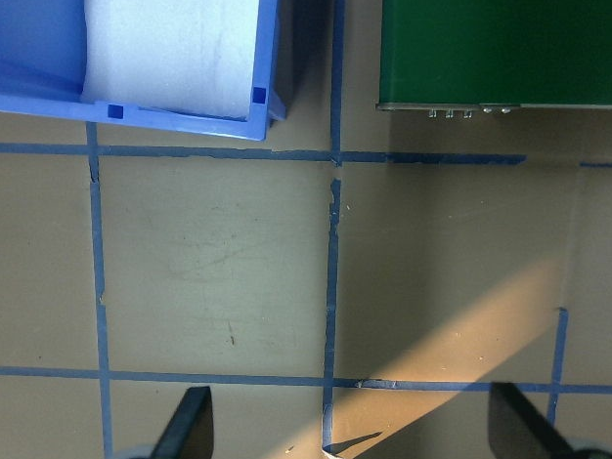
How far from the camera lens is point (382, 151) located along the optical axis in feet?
1.456

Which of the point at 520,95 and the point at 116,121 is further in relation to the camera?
the point at 520,95

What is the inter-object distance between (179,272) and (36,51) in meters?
0.231

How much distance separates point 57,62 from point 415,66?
29.2 cm

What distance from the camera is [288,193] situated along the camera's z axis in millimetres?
453

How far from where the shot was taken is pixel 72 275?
1.553 feet

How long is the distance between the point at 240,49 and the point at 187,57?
0.049m

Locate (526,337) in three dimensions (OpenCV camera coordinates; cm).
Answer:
(23.1, 11.3, 47.0)

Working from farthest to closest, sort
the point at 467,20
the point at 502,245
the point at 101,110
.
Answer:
the point at 502,245
the point at 467,20
the point at 101,110

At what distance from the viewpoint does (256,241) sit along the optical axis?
46.2cm

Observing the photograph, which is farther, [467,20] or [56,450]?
[56,450]

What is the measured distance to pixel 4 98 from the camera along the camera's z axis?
0.985 feet

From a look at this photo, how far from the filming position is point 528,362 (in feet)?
1.558

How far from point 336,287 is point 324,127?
16.2cm

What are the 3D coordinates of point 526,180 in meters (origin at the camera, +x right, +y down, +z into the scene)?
(0.217, -0.049, 0.444)

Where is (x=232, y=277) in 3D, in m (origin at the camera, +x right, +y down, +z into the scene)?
(-0.076, 0.050, 0.469)

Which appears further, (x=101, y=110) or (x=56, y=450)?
(x=56, y=450)

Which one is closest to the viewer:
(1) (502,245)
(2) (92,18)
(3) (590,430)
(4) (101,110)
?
(4) (101,110)

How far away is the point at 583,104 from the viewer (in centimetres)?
35.9

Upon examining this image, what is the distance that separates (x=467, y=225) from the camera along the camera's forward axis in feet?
1.486

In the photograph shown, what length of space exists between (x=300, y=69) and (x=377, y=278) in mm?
220

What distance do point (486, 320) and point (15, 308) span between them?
49.5cm

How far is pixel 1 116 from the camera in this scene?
1.473 feet
